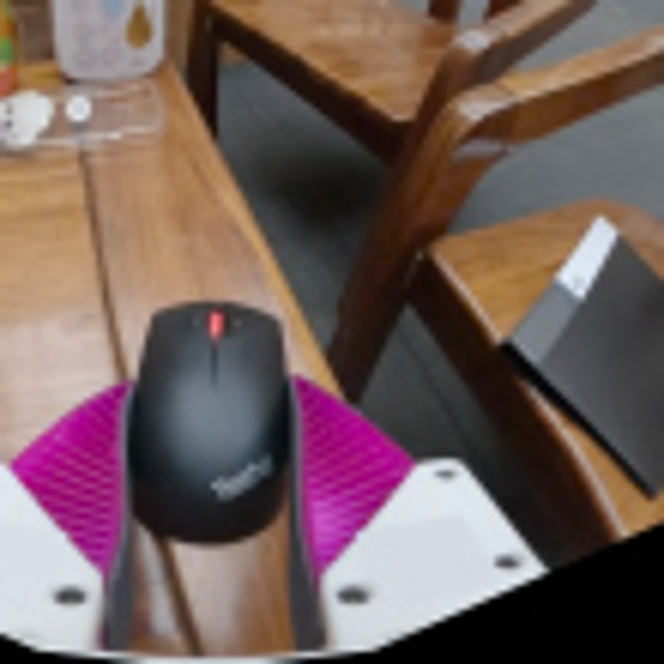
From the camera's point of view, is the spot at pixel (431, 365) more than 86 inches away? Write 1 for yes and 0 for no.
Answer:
0
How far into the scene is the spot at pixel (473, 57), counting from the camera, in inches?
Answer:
About 22.7 inches from the camera.
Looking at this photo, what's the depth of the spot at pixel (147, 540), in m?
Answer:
The camera is 0.172 meters from the spot at pixel (147, 540).
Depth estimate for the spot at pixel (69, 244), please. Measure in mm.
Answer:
Around 242 millimeters.
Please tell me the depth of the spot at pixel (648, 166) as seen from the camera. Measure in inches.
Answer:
About 66.0 inches from the camera.
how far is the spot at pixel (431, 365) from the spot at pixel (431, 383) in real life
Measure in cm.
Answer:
~3.9 centimeters
